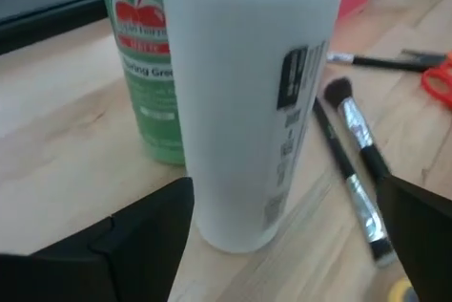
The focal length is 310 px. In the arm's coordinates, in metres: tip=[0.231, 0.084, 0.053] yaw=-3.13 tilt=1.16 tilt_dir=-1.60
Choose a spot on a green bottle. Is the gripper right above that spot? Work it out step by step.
Green bottle: at (142, 58)
Going straight down, the gripper lands at: (273, 267)
Offset right in the picture ≈ -0.066 m
Offset up in the picture ≈ 0.059 m
Picture right, in the arm's axes = (cos(yaw), sin(yaw)) = (cos(-3.13), sin(-3.13)) = (-1.000, -0.012)
Picture up, in the arm's axes = (-sin(yaw), cos(yaw)) = (0.012, -1.000)
Move = offset right · picture right + offset up · picture up = -0.066 · (-1.000, -0.012) + 0.059 · (0.012, -1.000) = (0.067, -0.058) m
New position = tip + move = (0.231, 0.084) + (0.067, -0.058) = (0.298, 0.026) m
Distance to move = √(0.067² + (-0.058)²) = 0.089 m
Lined up (within 0.02 m)? 0.089 ≥ 0.02, so no
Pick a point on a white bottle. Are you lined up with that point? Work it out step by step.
White bottle: at (246, 92)
Going straight down, the gripper lands at: (273, 267)
Offset right in the picture ≈ -0.018 m
Offset up in the picture ≈ 0.003 m
Picture right, in the arm's axes = (cos(yaw), sin(yaw)) = (cos(-3.13), sin(-3.13)) = (-1.000, -0.012)
Picture up, in the arm's axes = (-sin(yaw), cos(yaw)) = (0.012, -1.000)
Move = offset right · picture right + offset up · picture up = -0.018 · (-1.000, -0.012) + 0.003 · (0.012, -1.000) = (0.018, -0.003) m
New position = tip + move = (0.231, 0.084) + (0.018, -0.003) = (0.249, 0.081) m
Distance to move = √(0.018² + (-0.003)²) = 0.018 m
Lined up (within 0.02 m)? 0.018 < 0.02, so yes
